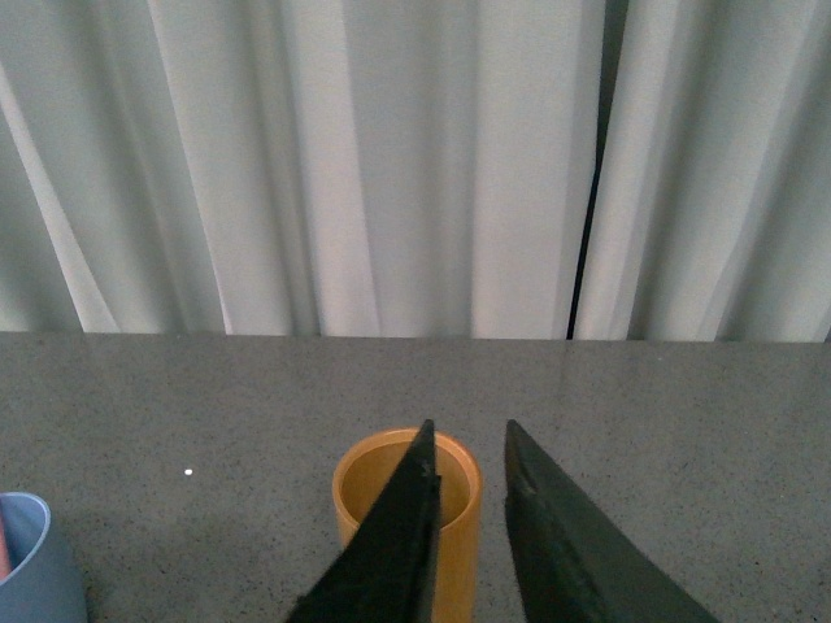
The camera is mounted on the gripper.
Work out how far the blue cup at 34,563 is from the camera's viewpoint.
[A] 13 centimeters
[B] 61 centimeters
[C] 28 centimeters
Answer: [C] 28 centimeters
Could you tell me the side and height adjustment to line the gripper up with the blue cup at 34,563?
[A] right 22 centimeters, up 19 centimeters
[B] right 22 centimeters, down 19 centimeters
[C] left 22 centimeters, down 19 centimeters
[D] left 22 centimeters, up 19 centimeters
Answer: [C] left 22 centimeters, down 19 centimeters
